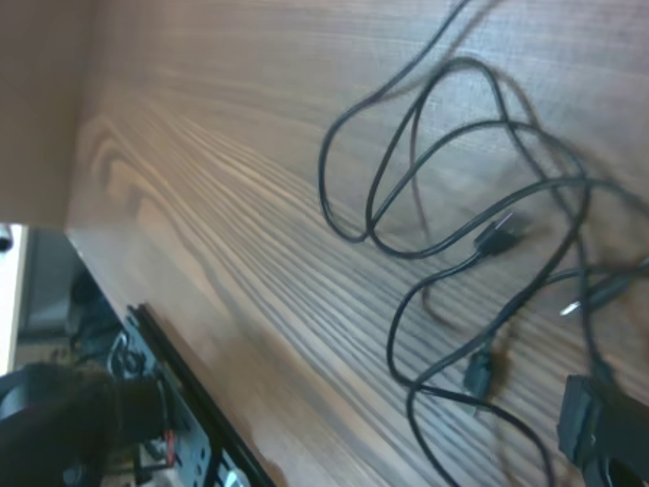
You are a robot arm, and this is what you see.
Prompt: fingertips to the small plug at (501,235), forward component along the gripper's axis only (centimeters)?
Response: 13.7 centimeters

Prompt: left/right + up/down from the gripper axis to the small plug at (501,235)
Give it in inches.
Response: right: 3.0 inches, down: 1.1 inches

